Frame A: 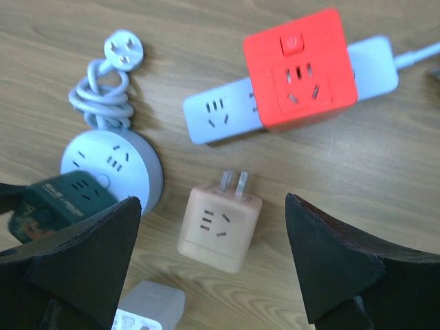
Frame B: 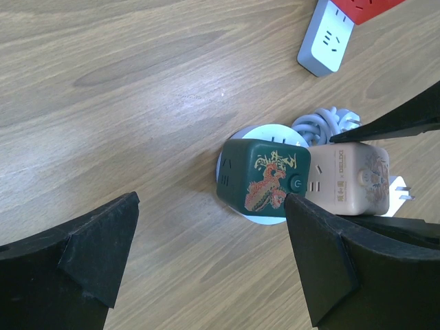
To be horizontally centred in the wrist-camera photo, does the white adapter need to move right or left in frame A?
Right.

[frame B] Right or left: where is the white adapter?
Right.

